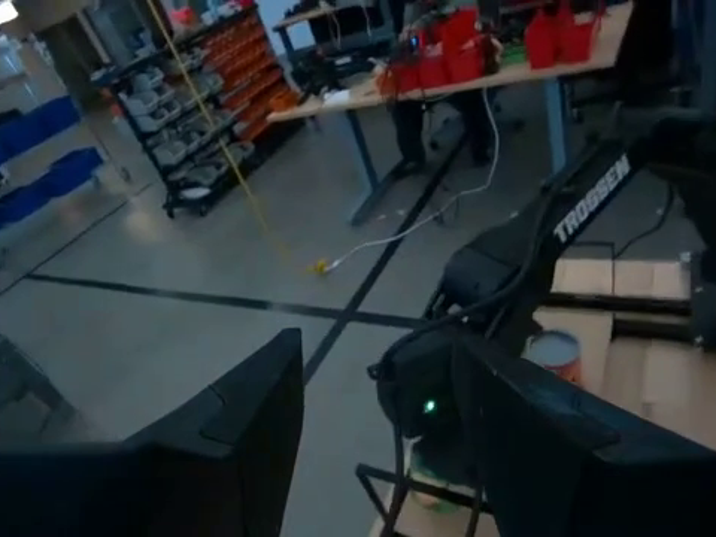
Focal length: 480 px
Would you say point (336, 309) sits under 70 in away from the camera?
no
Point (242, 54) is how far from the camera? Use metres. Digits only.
4.517
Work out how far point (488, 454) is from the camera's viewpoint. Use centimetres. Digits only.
8.9
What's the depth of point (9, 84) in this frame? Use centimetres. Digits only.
434.7
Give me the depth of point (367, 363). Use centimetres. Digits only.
210.0
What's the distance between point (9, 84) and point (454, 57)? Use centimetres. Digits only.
432.4
